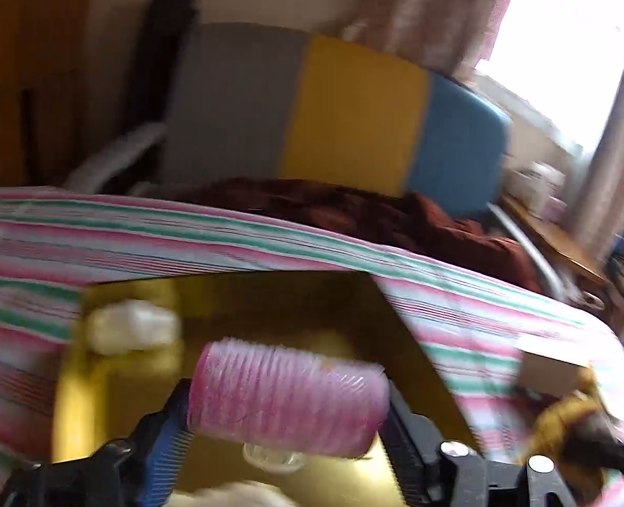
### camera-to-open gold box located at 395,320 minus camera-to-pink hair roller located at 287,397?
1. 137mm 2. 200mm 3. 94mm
2

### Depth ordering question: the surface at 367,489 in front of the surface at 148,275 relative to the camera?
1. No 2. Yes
2

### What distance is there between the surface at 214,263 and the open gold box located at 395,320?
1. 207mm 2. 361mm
1

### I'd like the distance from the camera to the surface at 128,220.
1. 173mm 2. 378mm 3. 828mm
2

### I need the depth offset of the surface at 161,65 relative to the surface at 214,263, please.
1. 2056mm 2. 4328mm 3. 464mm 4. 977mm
3

